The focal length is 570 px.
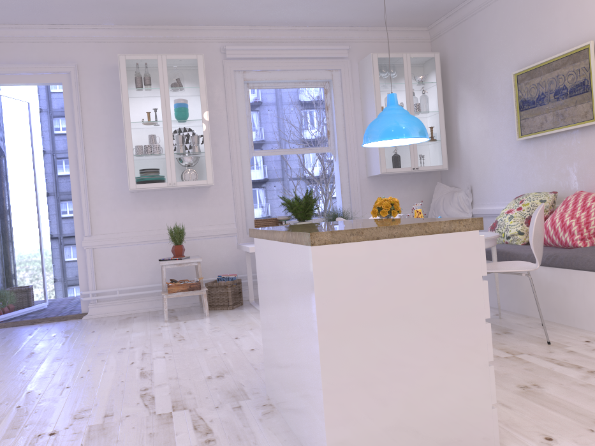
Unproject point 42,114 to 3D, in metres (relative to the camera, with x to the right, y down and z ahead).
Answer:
(-3.93, -1.67, 8.69)

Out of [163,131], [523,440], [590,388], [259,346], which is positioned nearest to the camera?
[523,440]

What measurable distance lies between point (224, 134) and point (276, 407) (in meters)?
3.91

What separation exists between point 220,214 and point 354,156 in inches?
65.9

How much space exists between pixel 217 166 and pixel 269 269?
12.0 feet

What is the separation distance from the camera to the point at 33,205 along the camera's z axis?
6457 mm

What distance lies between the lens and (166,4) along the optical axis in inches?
208

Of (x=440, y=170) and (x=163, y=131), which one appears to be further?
(x=440, y=170)

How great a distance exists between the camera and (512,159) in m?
5.41

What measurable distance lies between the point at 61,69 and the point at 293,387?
4630mm

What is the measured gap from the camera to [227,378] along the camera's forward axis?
3210 mm

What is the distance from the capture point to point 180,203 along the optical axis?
5.95 m

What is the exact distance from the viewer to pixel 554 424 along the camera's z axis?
7.33 ft

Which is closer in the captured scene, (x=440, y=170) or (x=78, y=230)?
(x=78, y=230)

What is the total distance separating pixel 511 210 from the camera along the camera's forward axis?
192 inches

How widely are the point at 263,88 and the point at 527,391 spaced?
180 inches

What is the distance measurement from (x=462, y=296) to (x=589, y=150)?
311 centimetres

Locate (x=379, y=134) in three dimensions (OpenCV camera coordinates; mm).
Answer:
(652, -703, 4477)

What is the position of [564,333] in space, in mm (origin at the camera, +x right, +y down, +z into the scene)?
(1708, 705, 3622)

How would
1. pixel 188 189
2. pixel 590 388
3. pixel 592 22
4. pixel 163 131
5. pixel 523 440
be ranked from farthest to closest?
pixel 188 189 → pixel 163 131 → pixel 592 22 → pixel 590 388 → pixel 523 440

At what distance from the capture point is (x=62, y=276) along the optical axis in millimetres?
8774

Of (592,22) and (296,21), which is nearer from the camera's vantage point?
(592,22)

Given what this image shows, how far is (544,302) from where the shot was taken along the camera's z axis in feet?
13.2
